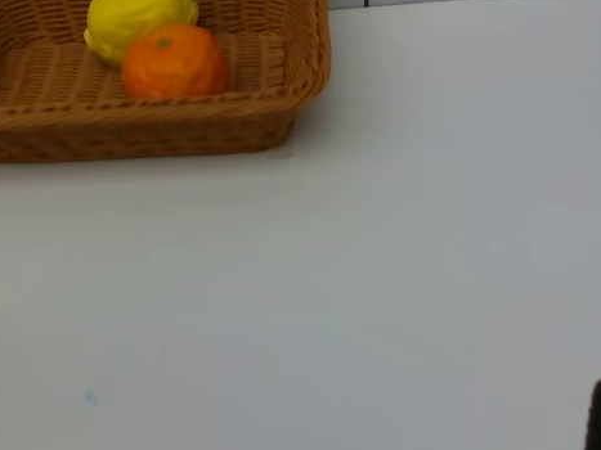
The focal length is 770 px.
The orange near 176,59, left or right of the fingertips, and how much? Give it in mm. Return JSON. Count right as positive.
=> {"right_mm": -58}
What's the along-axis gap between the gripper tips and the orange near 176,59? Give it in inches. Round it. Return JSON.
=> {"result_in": 17}
